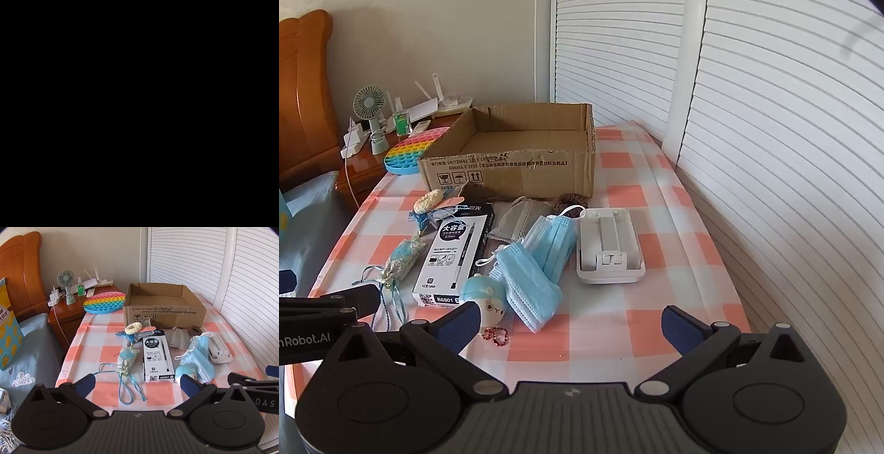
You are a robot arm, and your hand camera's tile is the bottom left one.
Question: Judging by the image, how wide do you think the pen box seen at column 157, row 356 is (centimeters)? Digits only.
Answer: 6.2

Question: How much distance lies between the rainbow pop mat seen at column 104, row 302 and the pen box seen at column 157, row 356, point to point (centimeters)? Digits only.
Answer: 35.6

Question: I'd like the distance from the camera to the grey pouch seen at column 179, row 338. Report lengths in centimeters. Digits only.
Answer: 34.2

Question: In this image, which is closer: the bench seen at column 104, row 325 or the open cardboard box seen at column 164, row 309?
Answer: open cardboard box

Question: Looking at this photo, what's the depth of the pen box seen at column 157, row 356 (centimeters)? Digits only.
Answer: 29.8

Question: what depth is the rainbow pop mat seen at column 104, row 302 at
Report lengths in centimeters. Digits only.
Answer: 52.1

